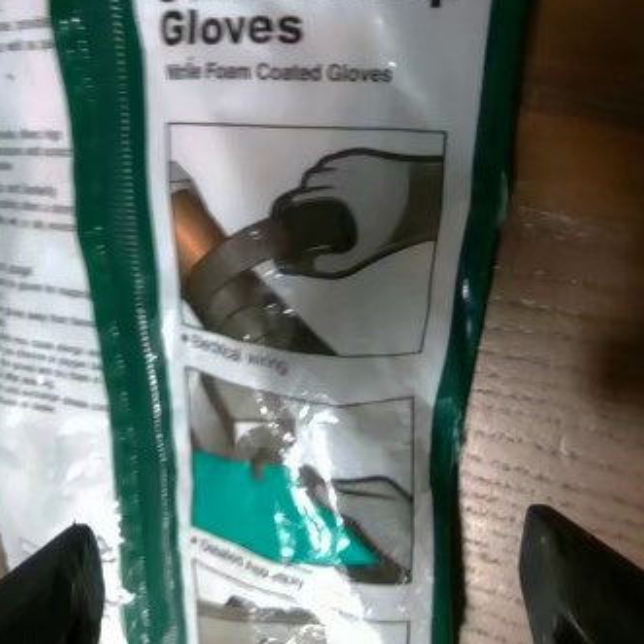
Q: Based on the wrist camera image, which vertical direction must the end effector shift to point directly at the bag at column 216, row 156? Up.
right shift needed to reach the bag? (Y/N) N.
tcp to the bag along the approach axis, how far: ~4.3 centimetres.
